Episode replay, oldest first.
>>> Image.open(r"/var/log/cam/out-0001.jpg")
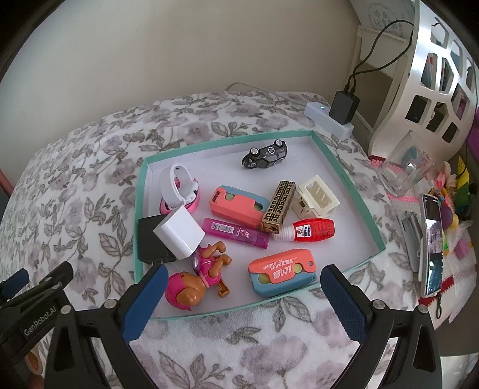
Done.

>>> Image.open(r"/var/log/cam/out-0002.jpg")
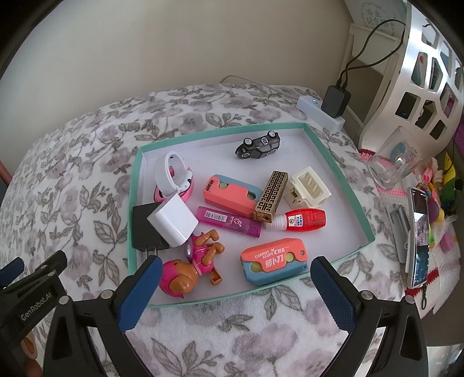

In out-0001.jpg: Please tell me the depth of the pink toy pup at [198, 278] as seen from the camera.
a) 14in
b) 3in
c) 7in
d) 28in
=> c
